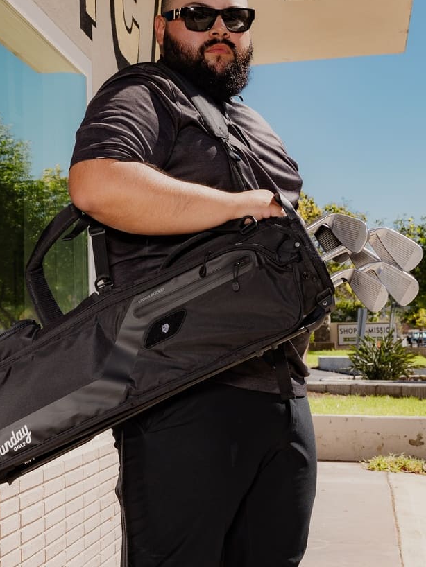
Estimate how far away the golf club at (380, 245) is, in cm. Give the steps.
Edges: (336, 256), (418, 264)
Physical size ≈ 17.7 cm
Apparent size = √((418 - 336)² + (264 - 256)²) = 82 px
Focal length ≈ 820 px
Depth = focal length × physical size / apparent size = 820 × 17.7 / 82 = 177.0 cm
